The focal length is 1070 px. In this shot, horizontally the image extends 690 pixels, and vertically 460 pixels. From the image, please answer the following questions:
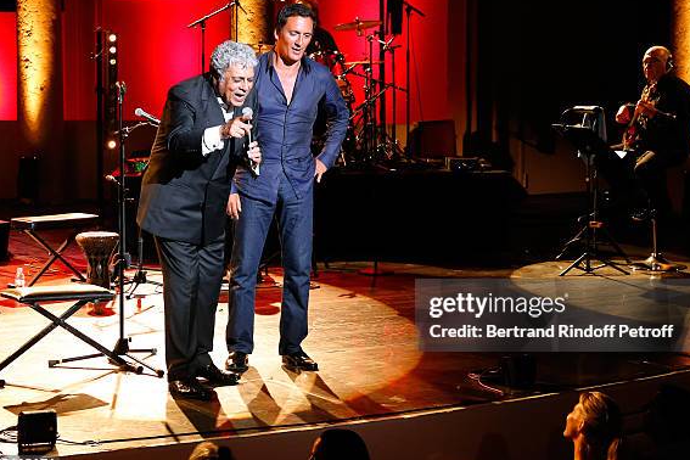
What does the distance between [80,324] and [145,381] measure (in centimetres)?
160

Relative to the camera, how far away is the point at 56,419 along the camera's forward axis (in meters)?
4.43

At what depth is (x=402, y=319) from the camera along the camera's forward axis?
23.1 ft

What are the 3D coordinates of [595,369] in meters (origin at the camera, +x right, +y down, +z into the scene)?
(1.38, 0.77, 5.89)

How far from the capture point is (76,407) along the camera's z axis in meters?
4.94

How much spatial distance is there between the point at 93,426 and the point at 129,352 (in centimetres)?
131

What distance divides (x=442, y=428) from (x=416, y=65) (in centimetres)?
996

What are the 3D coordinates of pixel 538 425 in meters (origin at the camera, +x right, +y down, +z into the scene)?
(0.95, 0.95, 5.22)

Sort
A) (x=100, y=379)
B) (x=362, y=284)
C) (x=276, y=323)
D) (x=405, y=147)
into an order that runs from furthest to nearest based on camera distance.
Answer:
(x=405, y=147), (x=362, y=284), (x=276, y=323), (x=100, y=379)

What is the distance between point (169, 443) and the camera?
4352mm

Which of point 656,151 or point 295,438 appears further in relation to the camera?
point 656,151

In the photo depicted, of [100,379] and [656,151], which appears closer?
[100,379]

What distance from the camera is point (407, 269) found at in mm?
9138

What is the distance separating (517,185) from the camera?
10.7 metres

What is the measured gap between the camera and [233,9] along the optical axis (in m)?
12.4

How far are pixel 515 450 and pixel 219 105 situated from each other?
216 cm

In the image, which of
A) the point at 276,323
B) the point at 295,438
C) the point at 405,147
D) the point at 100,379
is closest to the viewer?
the point at 295,438

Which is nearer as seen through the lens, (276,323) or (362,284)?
(276,323)

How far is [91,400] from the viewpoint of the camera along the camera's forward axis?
504 cm

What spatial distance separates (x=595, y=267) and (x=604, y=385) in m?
3.61

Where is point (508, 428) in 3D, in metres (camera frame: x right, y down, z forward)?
(0.78, 0.95, 5.12)

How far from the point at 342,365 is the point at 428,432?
101cm

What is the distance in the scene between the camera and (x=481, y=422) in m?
5.05
